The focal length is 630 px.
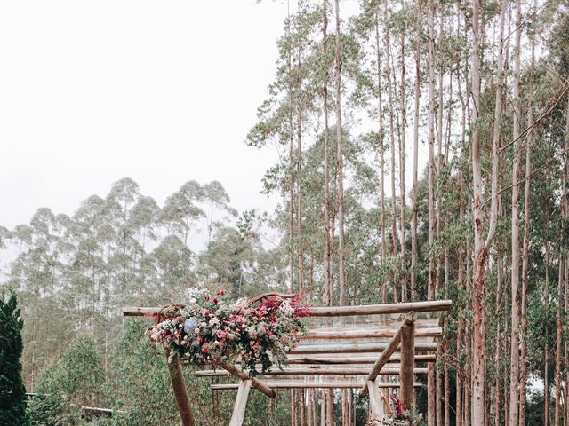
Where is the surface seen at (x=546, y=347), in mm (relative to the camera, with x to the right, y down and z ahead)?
(7213, 3711, 17266)

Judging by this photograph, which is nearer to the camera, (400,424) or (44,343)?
(400,424)

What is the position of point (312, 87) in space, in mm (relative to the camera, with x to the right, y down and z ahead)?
(752, -3378, 16828)

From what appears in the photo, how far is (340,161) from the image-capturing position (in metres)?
13.2

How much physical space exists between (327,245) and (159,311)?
9105 mm

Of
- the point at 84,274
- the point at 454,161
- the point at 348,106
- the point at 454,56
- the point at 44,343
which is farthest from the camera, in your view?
the point at 84,274

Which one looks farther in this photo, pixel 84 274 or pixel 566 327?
pixel 84 274

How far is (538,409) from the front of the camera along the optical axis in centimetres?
2000

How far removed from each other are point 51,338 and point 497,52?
18.3 metres

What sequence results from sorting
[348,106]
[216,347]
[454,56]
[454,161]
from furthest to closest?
[348,106]
[454,56]
[454,161]
[216,347]

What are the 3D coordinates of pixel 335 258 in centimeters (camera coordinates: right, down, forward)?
(160, 144, 1966)

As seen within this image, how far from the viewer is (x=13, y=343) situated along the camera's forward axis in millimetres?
9320

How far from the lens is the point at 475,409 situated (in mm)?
9172

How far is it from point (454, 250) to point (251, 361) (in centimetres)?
1395

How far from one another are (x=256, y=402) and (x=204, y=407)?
133cm

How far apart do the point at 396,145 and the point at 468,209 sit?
8.21 feet

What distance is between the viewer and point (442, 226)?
57.6 ft

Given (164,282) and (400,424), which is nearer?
(400,424)

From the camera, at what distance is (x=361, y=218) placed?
1977cm

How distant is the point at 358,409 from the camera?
73.4ft

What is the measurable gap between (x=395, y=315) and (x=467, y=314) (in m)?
7.87

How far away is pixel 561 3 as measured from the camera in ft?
47.3

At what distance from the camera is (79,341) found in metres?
15.1
